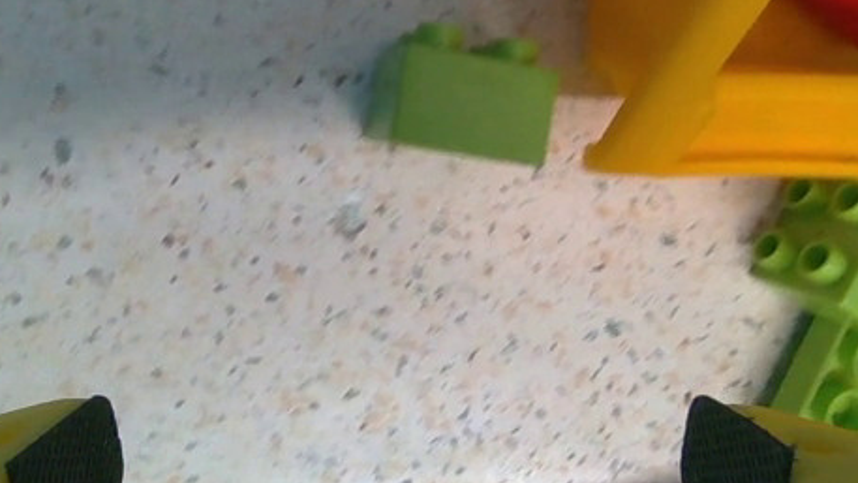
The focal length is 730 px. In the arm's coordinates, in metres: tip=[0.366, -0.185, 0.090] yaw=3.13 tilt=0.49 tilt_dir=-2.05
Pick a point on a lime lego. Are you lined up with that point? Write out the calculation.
Lime lego: at (462, 98)
Where the gripper would land: (326, 306)
Gap right in the image ≈ 0.021 m
Gap up in the image ≈ 0.046 m
Image right, in the arm's axes = (cos(yaw), sin(yaw)) = (cos(3.13), sin(3.13)) = (-1.000, 0.012)
Image up, in the arm's axes = (-sin(yaw), cos(yaw)) = (-0.012, -1.000)
Move = gap right × image right + gap up × image up = 0.021 × (-1.000, 0.012) + 0.046 × (-0.012, -1.000) = (-0.022, -0.046) m
Target = tip + move = (0.366, -0.185) + (-0.022, -0.046) = (0.344, -0.231) m
Distance to move = √((-0.022)² + (-0.046)²) = 0.051 m
Lined up (within 0.02 m)? 0.051 ≥ 0.02, so no
